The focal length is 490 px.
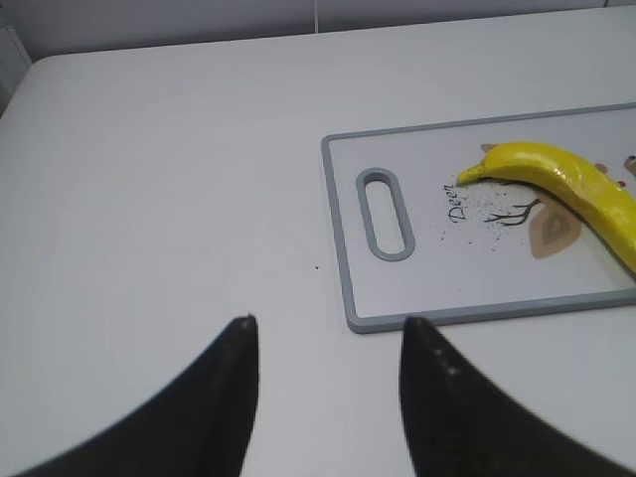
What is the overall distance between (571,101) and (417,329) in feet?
1.692

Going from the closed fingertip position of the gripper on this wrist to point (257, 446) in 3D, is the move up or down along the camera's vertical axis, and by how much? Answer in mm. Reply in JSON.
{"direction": "down", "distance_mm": 116}

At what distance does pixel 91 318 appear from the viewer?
401 millimetres

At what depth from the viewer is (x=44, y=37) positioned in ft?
2.259

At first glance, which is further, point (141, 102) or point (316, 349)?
point (141, 102)

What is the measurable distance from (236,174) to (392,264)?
19.2 cm

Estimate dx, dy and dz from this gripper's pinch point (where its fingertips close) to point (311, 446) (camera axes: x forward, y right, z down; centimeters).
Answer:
(20.4, -0.8, 11.5)

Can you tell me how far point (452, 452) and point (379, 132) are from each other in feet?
1.519

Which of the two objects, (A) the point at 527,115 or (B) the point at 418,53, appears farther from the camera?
(B) the point at 418,53

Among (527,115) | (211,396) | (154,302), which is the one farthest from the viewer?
(527,115)

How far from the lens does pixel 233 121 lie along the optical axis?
0.558 m

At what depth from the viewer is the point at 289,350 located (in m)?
0.370

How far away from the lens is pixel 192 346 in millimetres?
378

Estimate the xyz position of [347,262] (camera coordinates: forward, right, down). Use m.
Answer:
(0.414, 0.023, 0.033)

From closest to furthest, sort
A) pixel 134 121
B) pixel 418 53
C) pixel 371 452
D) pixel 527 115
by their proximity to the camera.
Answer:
pixel 371 452, pixel 527 115, pixel 134 121, pixel 418 53

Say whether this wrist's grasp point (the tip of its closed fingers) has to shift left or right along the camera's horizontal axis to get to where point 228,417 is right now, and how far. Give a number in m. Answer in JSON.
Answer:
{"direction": "left", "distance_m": 0.019}

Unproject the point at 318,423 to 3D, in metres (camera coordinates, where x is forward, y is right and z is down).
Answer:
(0.333, -0.001, 0.136)

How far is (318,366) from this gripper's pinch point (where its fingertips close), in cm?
25.0

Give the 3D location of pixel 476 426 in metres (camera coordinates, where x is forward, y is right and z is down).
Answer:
(0.073, 0.023, 0.030)

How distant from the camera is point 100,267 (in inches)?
17.09

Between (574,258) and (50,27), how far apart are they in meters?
0.709

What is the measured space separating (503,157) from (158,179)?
1.109ft

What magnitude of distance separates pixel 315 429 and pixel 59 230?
0.310m

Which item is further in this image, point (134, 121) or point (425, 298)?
point (134, 121)

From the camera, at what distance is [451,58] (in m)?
0.605

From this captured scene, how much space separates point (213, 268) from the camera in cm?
42.4

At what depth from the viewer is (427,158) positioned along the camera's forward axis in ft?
1.604
